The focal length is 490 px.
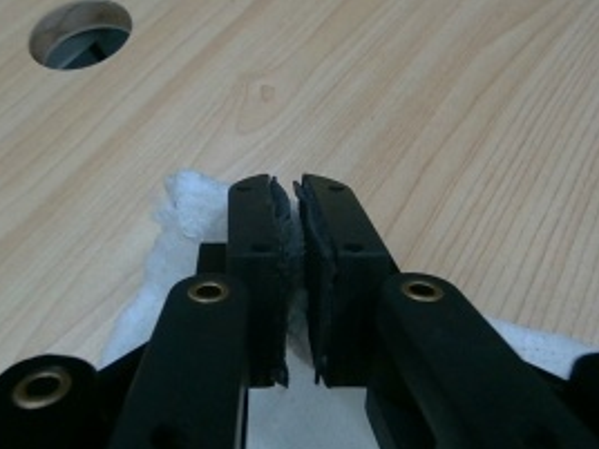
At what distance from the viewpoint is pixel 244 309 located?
6.9cm

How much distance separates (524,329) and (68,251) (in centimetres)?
14.9

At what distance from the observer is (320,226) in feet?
0.310

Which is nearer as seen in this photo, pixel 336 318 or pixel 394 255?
pixel 336 318

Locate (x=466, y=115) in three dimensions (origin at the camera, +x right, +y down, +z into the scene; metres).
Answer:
(0.065, -0.043, 0.198)

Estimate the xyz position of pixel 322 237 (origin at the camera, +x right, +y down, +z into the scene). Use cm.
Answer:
(0.4, 0.3, 9.2)

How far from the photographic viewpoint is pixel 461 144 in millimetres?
191

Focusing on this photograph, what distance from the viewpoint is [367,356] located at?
8.8 centimetres

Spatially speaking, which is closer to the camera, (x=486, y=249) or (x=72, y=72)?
(x=486, y=249)

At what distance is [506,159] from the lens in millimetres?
187

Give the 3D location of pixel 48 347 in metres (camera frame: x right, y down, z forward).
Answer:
(-0.080, 0.039, 0.146)

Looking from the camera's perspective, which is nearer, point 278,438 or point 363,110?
point 278,438

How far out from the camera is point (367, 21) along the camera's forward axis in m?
0.225

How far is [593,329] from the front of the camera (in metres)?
0.155

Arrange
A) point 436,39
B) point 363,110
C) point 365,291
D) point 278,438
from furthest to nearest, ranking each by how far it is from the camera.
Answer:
point 436,39 → point 363,110 → point 278,438 → point 365,291

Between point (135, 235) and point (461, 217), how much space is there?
114 mm

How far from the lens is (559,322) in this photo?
156 mm

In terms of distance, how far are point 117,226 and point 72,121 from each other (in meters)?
0.058

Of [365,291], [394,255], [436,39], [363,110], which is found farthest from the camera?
[436,39]

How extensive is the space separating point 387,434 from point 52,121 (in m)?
0.180

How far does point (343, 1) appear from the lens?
0.232 meters

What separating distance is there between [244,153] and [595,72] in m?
0.148

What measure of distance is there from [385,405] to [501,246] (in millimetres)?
105
